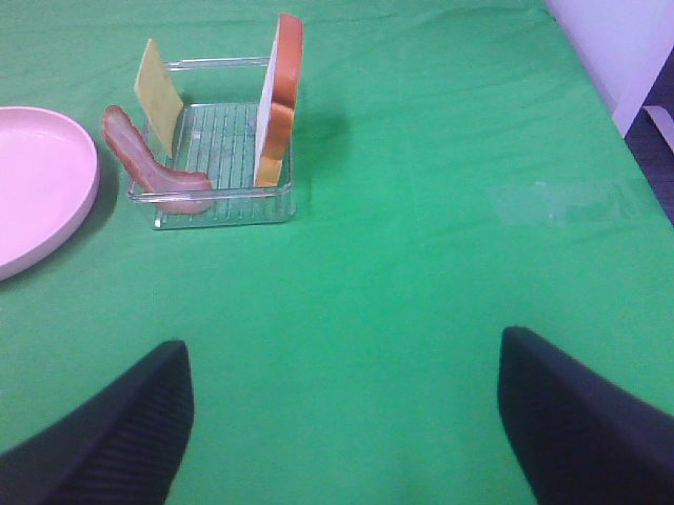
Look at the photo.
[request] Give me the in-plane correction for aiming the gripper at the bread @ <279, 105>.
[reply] 3.8 cm to the left / 2.0 cm up
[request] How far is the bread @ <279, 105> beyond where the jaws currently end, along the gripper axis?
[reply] 31.5 cm
